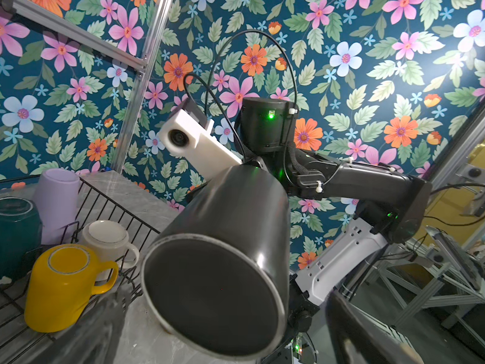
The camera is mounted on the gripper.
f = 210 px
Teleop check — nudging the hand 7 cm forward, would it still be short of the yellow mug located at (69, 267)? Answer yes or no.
Yes.

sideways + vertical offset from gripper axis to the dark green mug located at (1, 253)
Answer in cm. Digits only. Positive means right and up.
-33.2, -13.1

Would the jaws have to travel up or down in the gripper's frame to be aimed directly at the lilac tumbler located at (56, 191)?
down

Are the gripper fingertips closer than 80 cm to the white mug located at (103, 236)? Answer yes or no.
Yes.

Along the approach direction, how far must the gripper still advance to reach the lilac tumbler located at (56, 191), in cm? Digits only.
28.7

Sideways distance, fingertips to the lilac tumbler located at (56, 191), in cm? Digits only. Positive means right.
-31.6

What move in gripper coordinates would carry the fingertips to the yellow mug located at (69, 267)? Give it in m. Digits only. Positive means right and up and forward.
-0.223, -0.141, 0.158

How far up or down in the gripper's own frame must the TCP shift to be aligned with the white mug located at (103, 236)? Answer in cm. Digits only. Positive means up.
-16.5

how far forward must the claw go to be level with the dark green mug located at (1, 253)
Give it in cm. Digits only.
17.5

